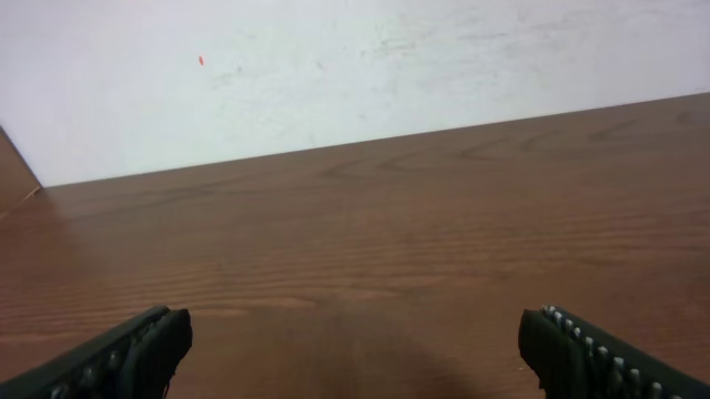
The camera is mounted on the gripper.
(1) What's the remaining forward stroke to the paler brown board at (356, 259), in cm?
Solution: about 23.2 cm
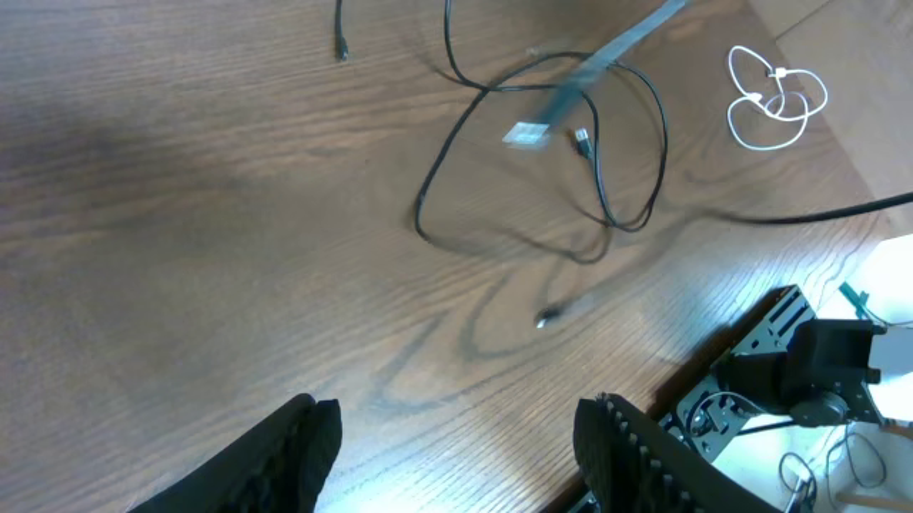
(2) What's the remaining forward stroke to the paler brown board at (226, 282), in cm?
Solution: about 25.5 cm
